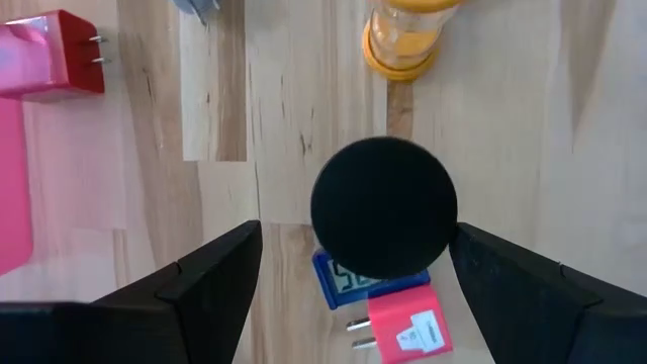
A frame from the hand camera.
Operator: Suppose the black-capped hourglass at [382, 206] and the pink plug traded spots. Would the black-capped hourglass at [382, 206] then be farther from the camera than the pink plug?
Robot: Yes
Operator: If the camera moved only as far as the black-capped hourglass at [382, 206] is away, would it still fall short of the pink plug?
Robot: Yes
